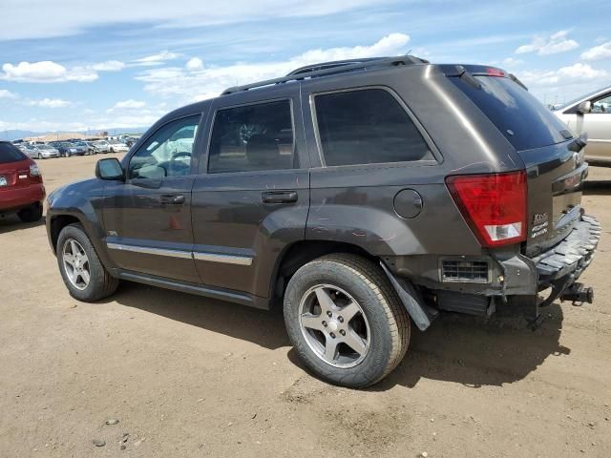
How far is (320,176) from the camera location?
10.3ft

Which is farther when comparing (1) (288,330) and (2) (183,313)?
(2) (183,313)

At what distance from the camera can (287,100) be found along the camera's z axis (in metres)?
3.41

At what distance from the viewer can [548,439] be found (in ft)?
8.53

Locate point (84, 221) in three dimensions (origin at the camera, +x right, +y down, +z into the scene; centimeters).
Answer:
(-208, -7, 482)

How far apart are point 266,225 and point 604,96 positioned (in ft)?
26.3

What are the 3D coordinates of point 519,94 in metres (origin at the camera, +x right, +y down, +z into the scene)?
(1.41, -0.88, 3.38)

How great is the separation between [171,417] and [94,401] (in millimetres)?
597

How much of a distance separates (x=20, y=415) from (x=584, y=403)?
3.34 metres

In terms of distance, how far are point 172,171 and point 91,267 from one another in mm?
1525

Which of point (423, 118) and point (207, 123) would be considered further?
point (207, 123)

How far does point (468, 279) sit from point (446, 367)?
3.04 feet

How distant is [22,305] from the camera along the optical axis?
16.8ft

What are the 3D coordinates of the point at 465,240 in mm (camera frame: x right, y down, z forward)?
(832, 62, 2664)

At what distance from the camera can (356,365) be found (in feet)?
10.3

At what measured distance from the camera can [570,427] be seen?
268cm

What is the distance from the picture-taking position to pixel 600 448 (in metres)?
2.51

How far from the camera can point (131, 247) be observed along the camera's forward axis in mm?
4430

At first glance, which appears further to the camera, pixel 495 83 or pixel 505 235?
pixel 495 83

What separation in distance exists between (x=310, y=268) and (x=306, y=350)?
562 mm

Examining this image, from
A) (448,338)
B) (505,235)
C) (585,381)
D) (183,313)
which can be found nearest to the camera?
(505,235)

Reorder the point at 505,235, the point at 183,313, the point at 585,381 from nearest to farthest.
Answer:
the point at 505,235
the point at 585,381
the point at 183,313

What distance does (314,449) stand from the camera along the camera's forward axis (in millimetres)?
2656
